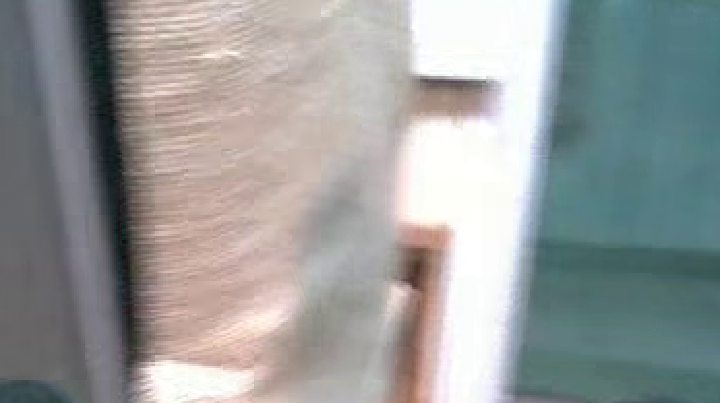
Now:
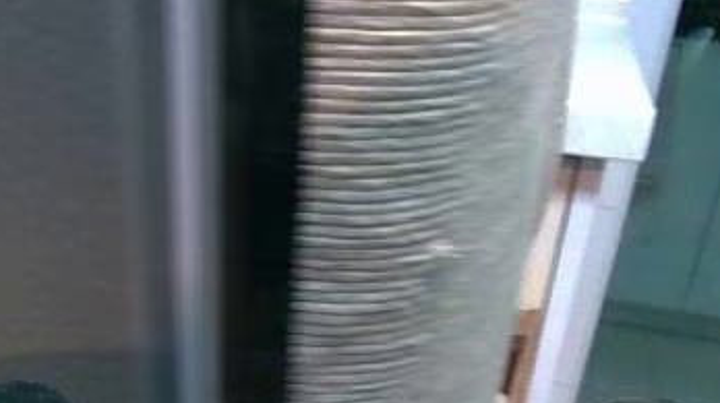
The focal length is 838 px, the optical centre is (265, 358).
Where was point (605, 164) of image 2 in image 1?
[494, 87]
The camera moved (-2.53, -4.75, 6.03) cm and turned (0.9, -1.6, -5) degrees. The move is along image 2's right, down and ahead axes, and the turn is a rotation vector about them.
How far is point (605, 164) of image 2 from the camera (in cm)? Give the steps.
Same point in image 1: (494, 87)
Lens distortion: small
Corrected for the turn = (494, 87) rotated by (-0.9, 1.6, 5) degrees = (541, 121)
Shift in x = 541 - 605 = -64 px
Pixels from centre = 541 - 265 = 276 px
Depth = (focal length · move right - pixels from centre · move ahead) / shift = (838 · (-2.53) - 276 · 6.03) / (-64) = (-2120.14 - 1664.28) / (-64) = -3784.42 / (-64) = 59.1 cm
